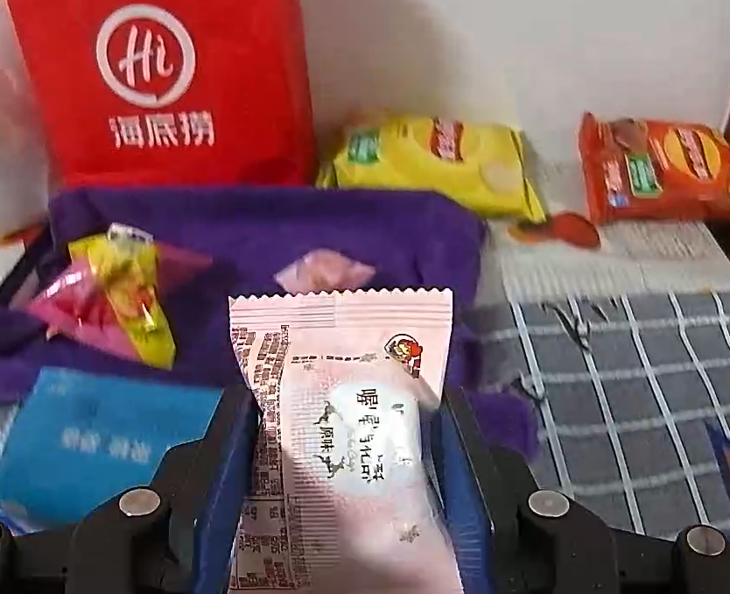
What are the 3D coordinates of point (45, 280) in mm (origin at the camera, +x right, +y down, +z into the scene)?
(-260, -10, 384)

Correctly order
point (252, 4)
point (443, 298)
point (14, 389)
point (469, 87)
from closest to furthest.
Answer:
point (443, 298), point (14, 389), point (252, 4), point (469, 87)

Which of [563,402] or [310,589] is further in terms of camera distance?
[563,402]

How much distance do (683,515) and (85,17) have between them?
20.28 inches

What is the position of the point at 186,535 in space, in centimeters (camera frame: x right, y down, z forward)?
(-2.7, 3.6, 7.3)

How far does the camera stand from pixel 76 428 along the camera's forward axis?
232 millimetres

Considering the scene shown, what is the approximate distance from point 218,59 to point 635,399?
0.366 metres

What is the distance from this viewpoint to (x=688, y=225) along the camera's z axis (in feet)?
1.468

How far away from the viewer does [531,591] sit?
0.221 ft

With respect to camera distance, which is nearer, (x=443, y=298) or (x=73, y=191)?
(x=443, y=298)

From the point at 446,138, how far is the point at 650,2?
24.8cm

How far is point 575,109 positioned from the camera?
1.607ft

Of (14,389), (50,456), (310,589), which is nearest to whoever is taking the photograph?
(310,589)

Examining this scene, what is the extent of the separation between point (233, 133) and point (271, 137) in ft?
0.101

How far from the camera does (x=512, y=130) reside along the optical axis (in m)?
0.506

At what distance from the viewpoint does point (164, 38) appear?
0.339m

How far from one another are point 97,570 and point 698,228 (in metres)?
0.534

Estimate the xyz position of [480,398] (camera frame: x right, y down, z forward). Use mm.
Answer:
(61, 54, 279)

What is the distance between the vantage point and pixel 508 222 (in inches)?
17.55

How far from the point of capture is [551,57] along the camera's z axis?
452 millimetres

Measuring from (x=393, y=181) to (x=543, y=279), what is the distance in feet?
0.466

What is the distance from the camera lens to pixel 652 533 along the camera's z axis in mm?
243

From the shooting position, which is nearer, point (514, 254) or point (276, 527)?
point (276, 527)
